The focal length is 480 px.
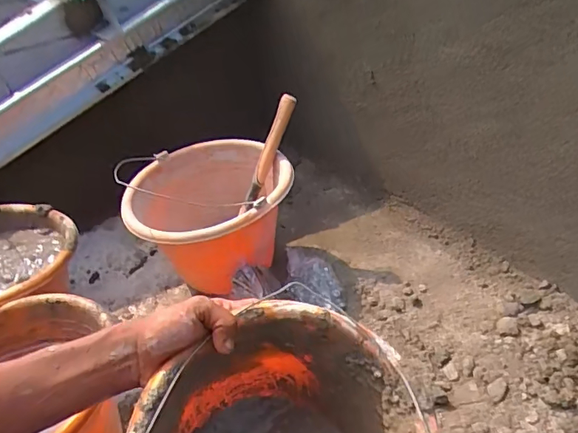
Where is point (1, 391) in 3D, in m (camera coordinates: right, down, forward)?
(-0.213, 0.130, 0.355)

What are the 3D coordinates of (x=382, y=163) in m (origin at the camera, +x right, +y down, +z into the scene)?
(0.171, -0.097, 0.874)

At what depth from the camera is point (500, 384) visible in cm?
58.9

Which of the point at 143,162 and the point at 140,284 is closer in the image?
the point at 143,162

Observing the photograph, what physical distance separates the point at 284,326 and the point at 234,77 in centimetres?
70.8

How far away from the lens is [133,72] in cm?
85.5

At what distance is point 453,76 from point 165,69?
51.4 cm

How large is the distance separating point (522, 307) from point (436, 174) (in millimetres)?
238

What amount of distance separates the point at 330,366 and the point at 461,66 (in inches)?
17.18

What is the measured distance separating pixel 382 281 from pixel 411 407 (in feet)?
1.121

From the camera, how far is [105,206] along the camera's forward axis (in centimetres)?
92.2

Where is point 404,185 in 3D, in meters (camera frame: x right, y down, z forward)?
(0.206, -0.055, 0.852)

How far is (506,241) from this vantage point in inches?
28.66

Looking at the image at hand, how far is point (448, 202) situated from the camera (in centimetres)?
78.7

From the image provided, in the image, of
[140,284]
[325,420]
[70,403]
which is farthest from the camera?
[140,284]

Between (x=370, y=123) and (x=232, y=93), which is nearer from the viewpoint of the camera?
(x=370, y=123)

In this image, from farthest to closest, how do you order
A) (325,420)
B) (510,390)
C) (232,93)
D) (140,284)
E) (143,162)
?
(232,93)
(140,284)
(143,162)
(510,390)
(325,420)

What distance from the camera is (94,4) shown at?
2.622 ft

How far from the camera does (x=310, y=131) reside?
3.136ft

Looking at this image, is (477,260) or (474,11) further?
(477,260)

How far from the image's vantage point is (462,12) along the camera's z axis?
2.037ft

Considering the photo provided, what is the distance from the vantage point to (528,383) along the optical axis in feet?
1.925

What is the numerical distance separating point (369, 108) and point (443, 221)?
9.14 inches
